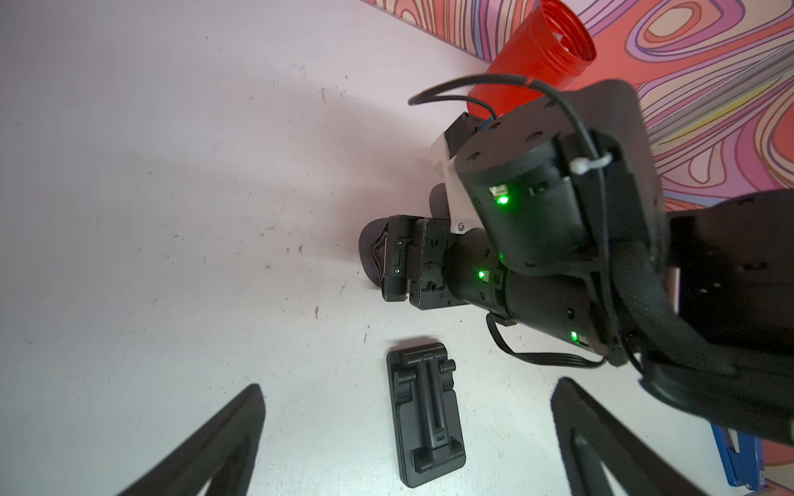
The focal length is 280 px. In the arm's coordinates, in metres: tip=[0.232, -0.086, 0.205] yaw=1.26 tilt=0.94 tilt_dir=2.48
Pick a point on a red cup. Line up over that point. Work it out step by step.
Red cup: pixel (547, 52)
Where the gripper would land: (310, 378)
Offset right in the image ≈ 0.234 m
Offset up in the image ≈ 0.359 m
Image right, in the arm's axes = (cos(yaw), sin(yaw)) = (cos(1.26), sin(1.26)) = (0.306, 0.952)
Image up, in the arm's axes = (-sin(yaw), cos(yaw)) = (-0.952, 0.306)
Move = offset right × image right + offset up × image up = 0.234 × (0.306, 0.952) + 0.359 × (-0.952, 0.306) = (-0.270, 0.333) m
Goal = tip + move = (0.232, -0.086) + (-0.270, 0.333) = (-0.038, 0.247) m
Distance to move = √((-0.270)² + 0.333²) = 0.429 m
Lined up already (within 0.02 m)? 0.429 ≥ 0.02, so no
